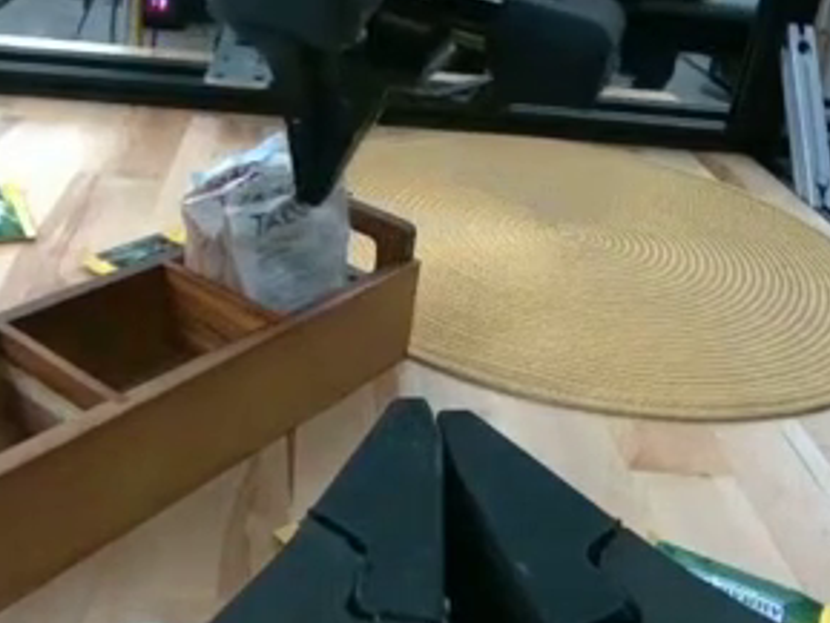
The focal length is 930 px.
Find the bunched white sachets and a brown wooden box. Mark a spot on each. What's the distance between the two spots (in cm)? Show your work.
Bunched white sachets: at (254, 233), depth ≈ 36.5 cm
Brown wooden box: at (81, 406), depth ≈ 30.4 cm
Gap across the image ≈ 7.8 cm
Depth gap = 36.5 − 30.4 = 6.1 cm
Straight-line distance = √(gap across the image² + depth gap²) = √(7.8² + 6.1²) = 9.9 cm
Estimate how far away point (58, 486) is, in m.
0.28
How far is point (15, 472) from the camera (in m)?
0.26
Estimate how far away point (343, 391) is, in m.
0.39
